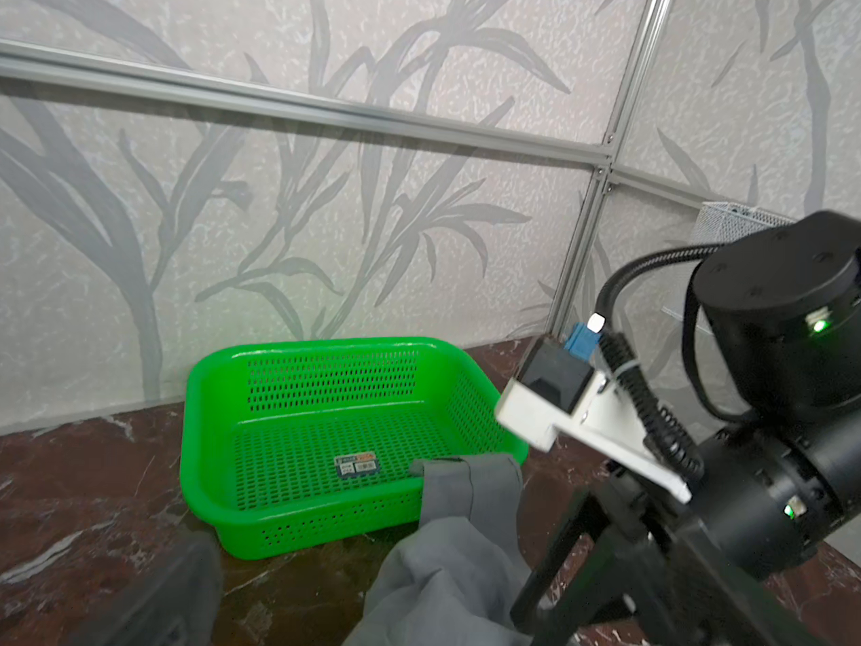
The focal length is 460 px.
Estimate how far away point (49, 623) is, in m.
0.381
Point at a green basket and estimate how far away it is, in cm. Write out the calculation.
Location: (287, 406)
Opposite edges: (323, 342), (369, 529)
Span in the image = √((369 − 323)² + (529 − 342)²) = 193 px
Real span ≈ 24.8 cm
Depth = focal length × real span ÷ span in the image = 460 × 24.8 ÷ 193 = 59.1 cm
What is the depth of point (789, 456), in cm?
20.0
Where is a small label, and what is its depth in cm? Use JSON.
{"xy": [355, 465], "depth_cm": 59.2}
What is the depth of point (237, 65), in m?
0.541
